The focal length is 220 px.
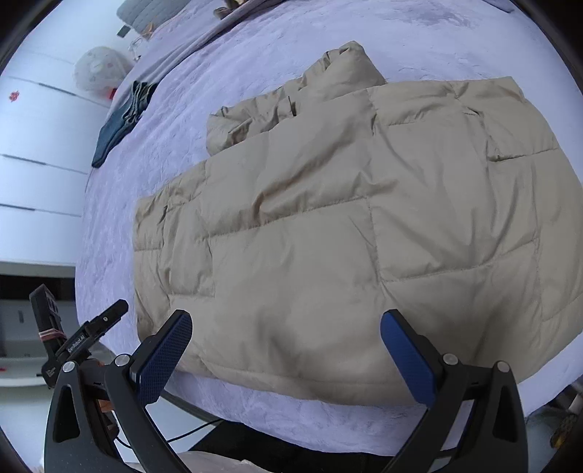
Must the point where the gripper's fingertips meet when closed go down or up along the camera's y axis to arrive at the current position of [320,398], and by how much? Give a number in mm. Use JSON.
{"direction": "down", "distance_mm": 80}

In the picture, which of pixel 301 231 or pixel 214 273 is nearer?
pixel 301 231

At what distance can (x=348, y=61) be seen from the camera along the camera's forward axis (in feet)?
0.588

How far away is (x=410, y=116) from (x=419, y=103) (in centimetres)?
2.0

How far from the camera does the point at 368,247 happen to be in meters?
0.133

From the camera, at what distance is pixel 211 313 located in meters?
0.199

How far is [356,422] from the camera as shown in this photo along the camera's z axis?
0.154 m

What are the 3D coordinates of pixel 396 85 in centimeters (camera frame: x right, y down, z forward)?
(9.8, -14.0, 13.8)

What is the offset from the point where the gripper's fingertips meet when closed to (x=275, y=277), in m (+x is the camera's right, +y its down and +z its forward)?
(-0.007, -0.015, 0.034)

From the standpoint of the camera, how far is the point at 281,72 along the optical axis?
29.2 centimetres

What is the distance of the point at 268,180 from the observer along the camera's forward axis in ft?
0.569

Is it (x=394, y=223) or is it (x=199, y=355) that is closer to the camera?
(x=394, y=223)

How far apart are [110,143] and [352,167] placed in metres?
0.848

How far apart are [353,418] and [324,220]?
0.593 feet

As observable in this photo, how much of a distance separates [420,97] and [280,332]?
0.712 feet

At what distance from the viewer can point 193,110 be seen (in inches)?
14.81

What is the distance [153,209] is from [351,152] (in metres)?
0.285

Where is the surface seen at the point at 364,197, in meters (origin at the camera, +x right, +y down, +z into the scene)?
(0.053, -0.033, 0.138)

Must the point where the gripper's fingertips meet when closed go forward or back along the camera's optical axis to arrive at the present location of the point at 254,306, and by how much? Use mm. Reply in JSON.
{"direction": "forward", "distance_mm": 39}

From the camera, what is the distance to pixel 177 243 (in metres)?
0.240

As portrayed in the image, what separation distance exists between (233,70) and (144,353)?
0.491 metres

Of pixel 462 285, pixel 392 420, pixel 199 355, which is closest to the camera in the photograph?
pixel 462 285

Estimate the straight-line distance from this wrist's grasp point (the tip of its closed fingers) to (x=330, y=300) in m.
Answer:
0.031

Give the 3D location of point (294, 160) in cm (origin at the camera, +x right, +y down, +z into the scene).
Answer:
(0.8, -6.7, 16.5)

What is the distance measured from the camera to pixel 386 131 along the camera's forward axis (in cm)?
13.6

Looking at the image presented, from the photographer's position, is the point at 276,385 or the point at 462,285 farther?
the point at 276,385

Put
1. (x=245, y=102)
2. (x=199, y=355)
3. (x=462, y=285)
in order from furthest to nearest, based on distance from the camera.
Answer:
1. (x=245, y=102)
2. (x=199, y=355)
3. (x=462, y=285)
